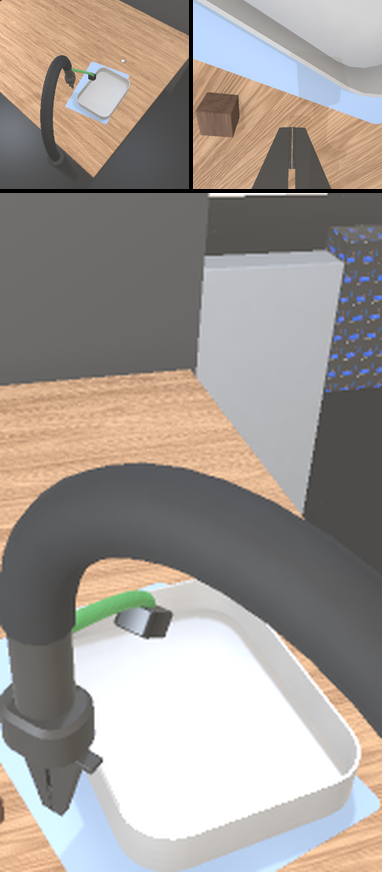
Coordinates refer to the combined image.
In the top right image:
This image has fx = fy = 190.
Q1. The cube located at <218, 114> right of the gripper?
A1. no

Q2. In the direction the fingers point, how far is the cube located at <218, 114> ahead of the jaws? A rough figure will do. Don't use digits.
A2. one inch

